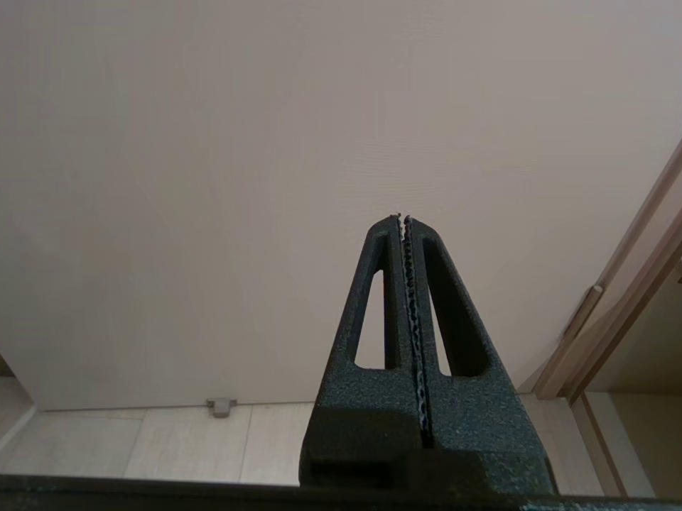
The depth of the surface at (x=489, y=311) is 71.3 cm.
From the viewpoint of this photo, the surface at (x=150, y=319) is 68.7 cm away.
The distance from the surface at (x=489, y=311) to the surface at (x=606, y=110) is 34.3 cm.
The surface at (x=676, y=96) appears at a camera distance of 47.2 cm.
